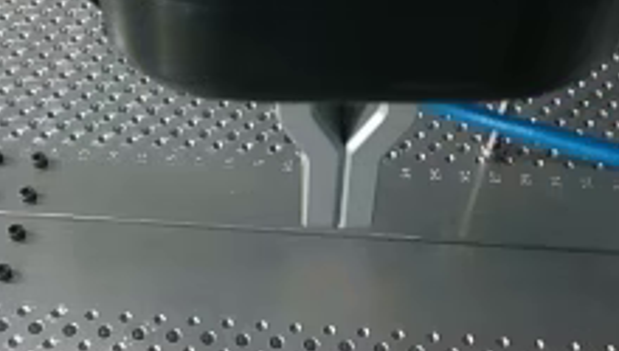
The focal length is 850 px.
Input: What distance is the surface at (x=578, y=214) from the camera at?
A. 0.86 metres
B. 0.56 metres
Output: B
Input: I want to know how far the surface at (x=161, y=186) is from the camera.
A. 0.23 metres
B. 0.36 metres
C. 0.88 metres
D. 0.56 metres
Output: D
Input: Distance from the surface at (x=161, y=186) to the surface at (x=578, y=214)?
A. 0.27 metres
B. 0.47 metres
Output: A
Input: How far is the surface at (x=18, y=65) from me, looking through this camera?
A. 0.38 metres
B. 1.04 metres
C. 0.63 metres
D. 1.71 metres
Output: C
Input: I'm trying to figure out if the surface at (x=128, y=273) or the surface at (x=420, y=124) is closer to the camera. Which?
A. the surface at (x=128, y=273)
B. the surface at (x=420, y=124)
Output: A
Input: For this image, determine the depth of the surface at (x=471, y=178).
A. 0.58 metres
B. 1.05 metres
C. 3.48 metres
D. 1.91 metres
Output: A
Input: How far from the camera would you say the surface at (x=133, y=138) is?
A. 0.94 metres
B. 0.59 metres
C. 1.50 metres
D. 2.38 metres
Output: B
